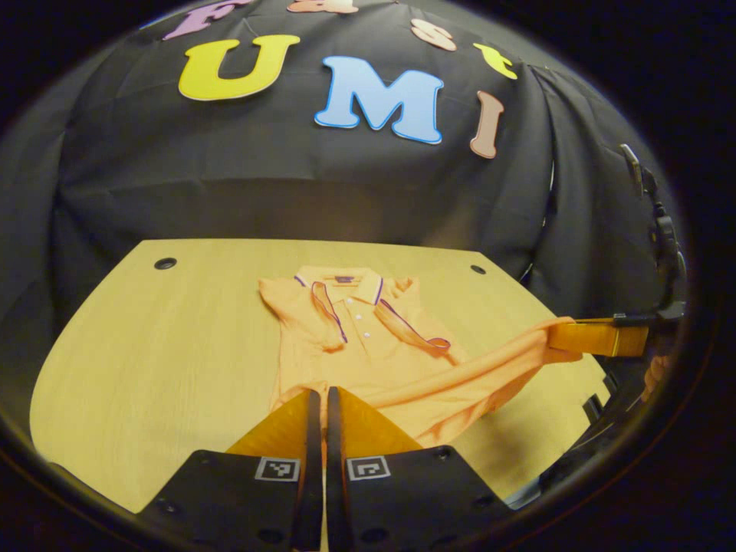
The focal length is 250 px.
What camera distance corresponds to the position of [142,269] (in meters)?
0.389

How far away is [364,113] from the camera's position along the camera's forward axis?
526 millimetres

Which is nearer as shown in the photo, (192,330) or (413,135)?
(192,330)

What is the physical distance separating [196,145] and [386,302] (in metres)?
0.650

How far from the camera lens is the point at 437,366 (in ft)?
1.159

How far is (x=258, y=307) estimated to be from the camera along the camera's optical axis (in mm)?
392

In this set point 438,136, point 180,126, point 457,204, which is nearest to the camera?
point 180,126

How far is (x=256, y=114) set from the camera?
1.495ft

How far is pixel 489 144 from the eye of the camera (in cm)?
66.6

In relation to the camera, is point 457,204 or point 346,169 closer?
point 346,169

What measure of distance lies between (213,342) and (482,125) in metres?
0.997

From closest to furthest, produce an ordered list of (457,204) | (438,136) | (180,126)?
(180,126) < (438,136) < (457,204)

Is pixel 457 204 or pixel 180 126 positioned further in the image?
pixel 457 204

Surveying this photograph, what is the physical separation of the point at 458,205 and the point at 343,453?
2.787 feet

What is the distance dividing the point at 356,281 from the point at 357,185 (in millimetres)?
326

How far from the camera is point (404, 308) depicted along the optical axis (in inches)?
17.62

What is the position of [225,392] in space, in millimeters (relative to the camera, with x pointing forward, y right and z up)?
(232, -169, -166)

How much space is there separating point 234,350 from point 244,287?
0.174 meters

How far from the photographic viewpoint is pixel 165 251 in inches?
18.83

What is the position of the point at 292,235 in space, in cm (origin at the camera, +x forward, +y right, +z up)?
(67.1, -21.3, 13.3)

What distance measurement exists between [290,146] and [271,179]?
0.373 feet

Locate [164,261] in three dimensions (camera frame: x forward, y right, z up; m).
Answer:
(0.438, -0.482, 0.044)

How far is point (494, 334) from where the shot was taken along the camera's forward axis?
46.5cm
